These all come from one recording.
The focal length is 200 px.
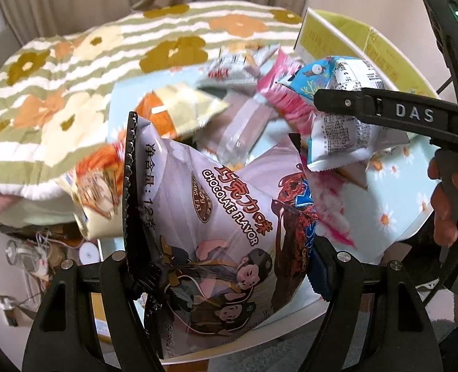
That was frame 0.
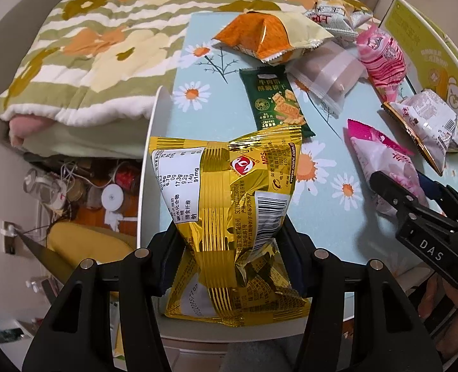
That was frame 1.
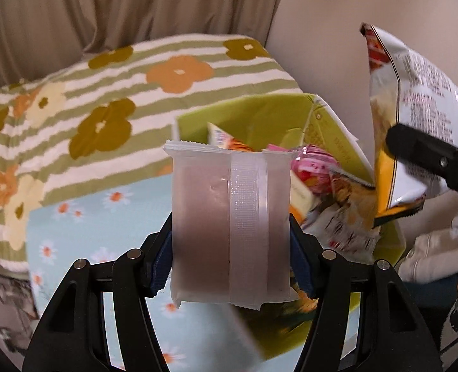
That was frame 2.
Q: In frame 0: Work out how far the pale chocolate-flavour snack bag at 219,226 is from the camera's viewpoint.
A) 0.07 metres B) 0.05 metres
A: A
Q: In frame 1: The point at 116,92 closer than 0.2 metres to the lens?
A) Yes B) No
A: B
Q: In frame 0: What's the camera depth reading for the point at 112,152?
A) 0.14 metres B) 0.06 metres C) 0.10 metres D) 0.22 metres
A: A
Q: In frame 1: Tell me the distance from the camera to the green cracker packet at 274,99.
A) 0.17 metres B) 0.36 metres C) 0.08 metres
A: A
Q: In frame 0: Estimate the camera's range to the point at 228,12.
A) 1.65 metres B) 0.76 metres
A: B
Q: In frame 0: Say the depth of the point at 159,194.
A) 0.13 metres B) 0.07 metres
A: B
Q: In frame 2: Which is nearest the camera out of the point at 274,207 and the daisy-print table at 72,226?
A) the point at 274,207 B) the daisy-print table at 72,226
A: A
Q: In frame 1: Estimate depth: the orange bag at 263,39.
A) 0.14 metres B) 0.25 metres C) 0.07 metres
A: A
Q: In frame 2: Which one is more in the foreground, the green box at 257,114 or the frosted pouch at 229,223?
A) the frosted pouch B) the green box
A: A
